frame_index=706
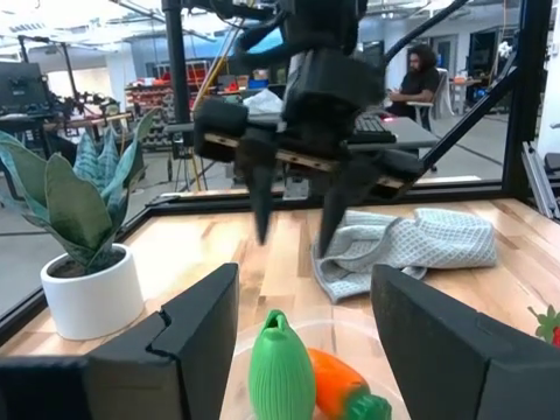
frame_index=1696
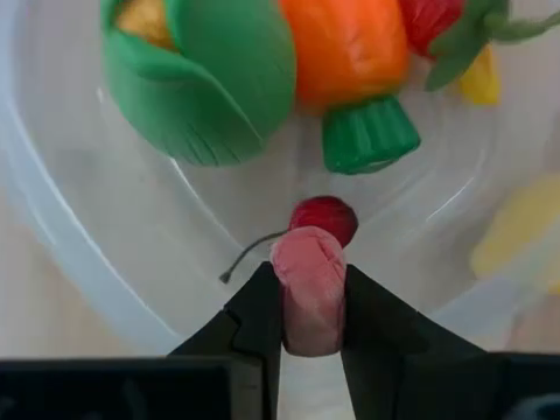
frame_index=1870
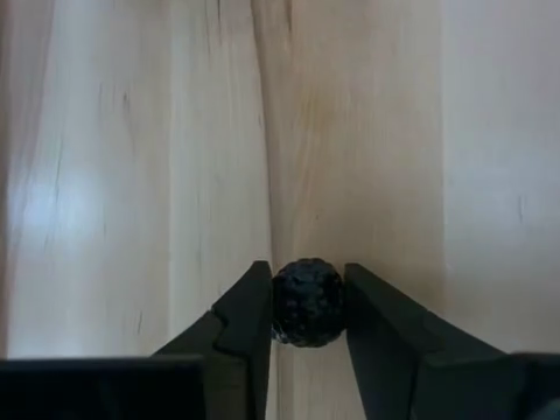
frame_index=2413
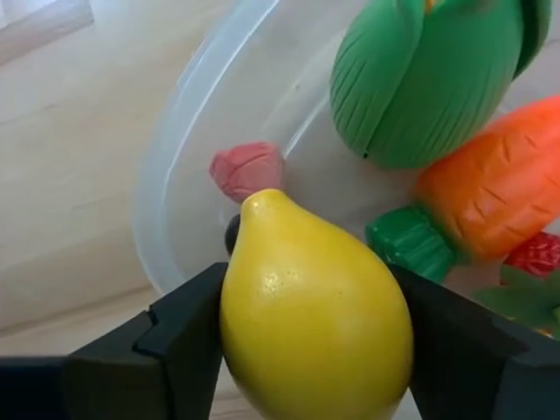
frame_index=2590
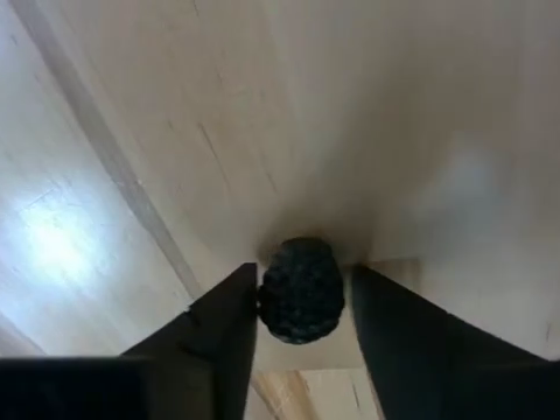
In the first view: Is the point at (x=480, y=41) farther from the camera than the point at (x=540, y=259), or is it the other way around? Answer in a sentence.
Given the point at (x=480, y=41) and the point at (x=540, y=259), the farther one from the lens is the point at (x=480, y=41).
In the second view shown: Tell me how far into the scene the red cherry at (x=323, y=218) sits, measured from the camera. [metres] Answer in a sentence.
The red cherry at (x=323, y=218) appears at a camera distance of 0.156m.
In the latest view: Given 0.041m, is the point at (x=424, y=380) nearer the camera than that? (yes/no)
no
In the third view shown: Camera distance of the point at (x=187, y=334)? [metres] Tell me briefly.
The camera is separated from the point at (x=187, y=334) by 0.065m.
